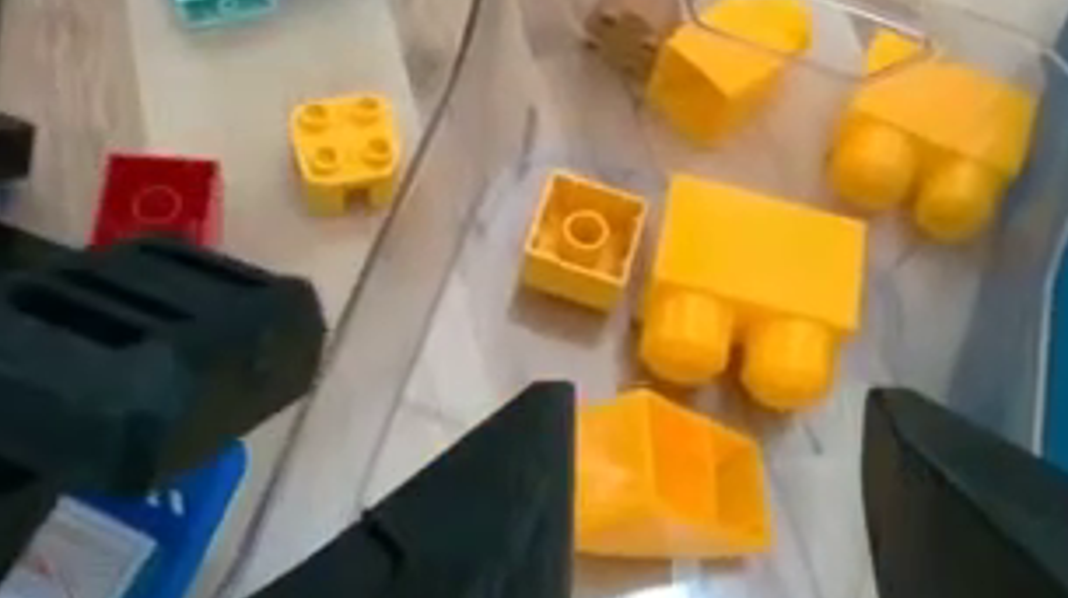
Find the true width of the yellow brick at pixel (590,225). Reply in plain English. Width-wise, the yellow brick at pixel (590,225) comes in at 3.3 cm.
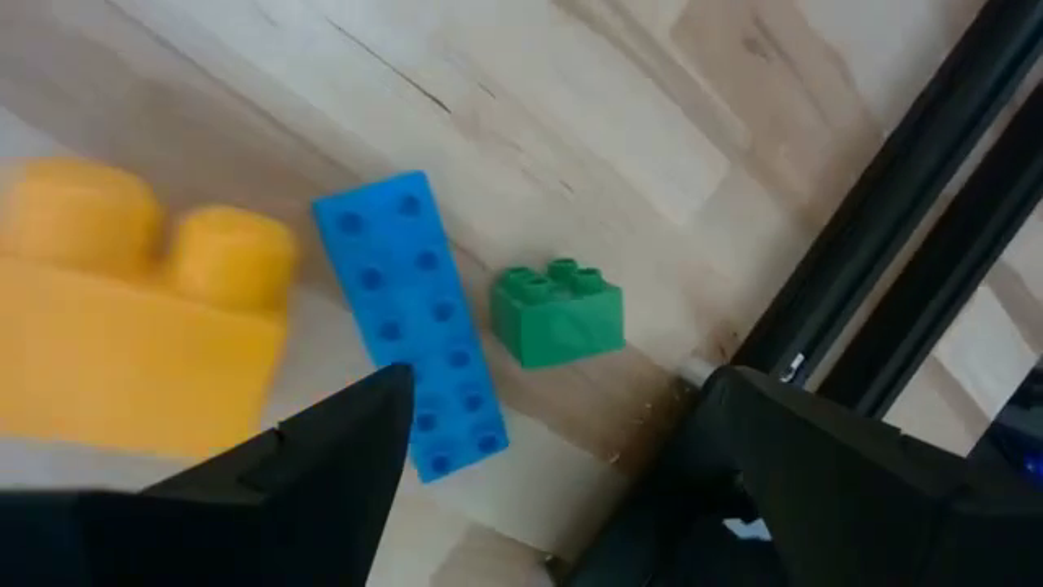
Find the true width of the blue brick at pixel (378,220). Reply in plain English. Width-wise, the blue brick at pixel (378,220) comes in at 3.0 cm.
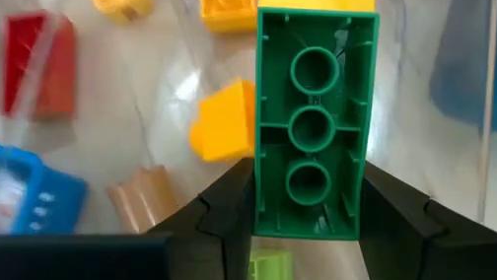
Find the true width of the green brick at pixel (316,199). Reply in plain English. Width-wise, the green brick at pixel (316,199) comes in at 3.2 cm.
